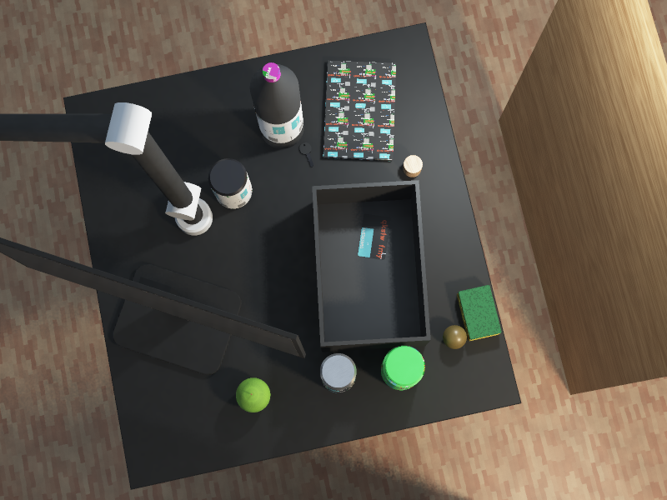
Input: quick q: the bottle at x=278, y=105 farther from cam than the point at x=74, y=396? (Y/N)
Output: N.
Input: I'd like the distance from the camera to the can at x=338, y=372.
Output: Around 5.7 ft.
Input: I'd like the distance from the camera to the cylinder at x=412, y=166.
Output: Around 6.3 ft.
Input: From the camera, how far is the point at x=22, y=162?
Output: Around 9.3 ft.
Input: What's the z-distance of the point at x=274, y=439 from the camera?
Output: Around 6.1 ft.
